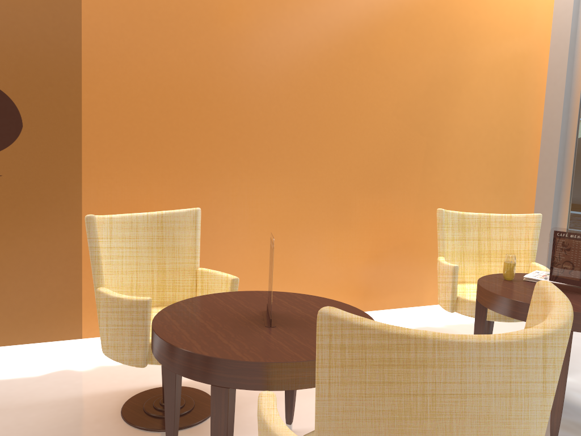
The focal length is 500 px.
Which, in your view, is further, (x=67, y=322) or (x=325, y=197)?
(x=325, y=197)

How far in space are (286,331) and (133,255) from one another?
124cm

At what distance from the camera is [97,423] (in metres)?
2.45

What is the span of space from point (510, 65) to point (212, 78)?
275cm

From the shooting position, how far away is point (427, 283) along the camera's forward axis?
440 cm

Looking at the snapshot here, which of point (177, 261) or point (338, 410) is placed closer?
point (338, 410)

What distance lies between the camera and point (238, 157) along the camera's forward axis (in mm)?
3562

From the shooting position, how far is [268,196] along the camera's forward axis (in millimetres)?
3692

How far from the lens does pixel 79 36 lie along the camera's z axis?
3.06 metres

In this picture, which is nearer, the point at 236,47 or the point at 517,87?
the point at 236,47

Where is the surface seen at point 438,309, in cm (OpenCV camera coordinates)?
(136, 84, 463)

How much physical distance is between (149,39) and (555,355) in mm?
2991

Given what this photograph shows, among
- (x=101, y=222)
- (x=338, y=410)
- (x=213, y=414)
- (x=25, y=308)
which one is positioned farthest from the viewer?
(x=25, y=308)

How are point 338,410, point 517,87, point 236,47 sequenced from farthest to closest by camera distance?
1. point 517,87
2. point 236,47
3. point 338,410

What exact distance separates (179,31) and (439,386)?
2993mm

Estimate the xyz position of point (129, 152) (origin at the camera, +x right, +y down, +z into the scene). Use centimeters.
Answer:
(-104, -42, 326)

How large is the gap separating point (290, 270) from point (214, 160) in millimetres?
1017

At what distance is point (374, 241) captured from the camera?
4119 mm

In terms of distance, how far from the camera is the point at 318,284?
3.95 metres

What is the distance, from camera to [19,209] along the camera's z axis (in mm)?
3042

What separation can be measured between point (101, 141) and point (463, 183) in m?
2.99

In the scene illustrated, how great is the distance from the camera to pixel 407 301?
433 cm

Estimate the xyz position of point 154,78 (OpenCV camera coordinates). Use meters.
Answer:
(-0.88, -0.91, 3.27)
